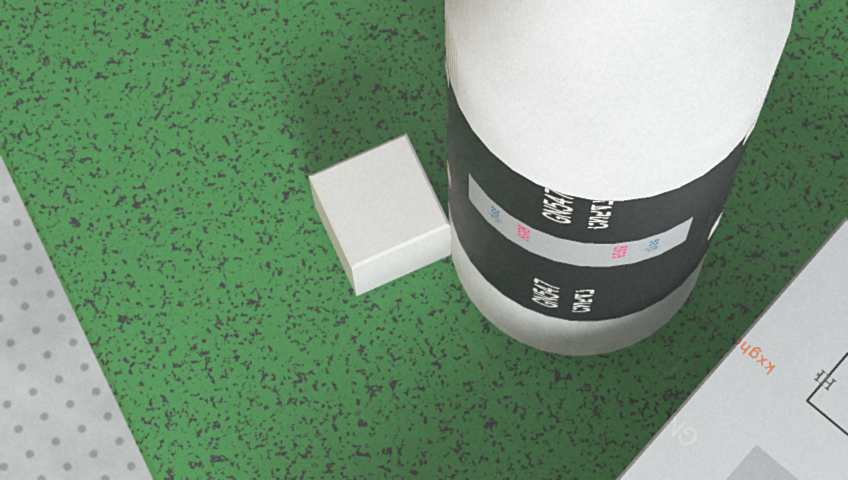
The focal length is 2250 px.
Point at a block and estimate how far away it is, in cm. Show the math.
Location: (381, 214)
Opposite edges: (329, 237), (433, 191)
Span in the image = √((433 - 329)² + (237 - 191)²) = 114 px
Physical span ≈ 3.4 cm
Depth = focal length × physical span / span in the image = 2250 × 3.4 / 114 = 67.1 cm
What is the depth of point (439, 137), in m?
0.675
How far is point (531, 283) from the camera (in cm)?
59.2
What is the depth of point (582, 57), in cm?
45.8
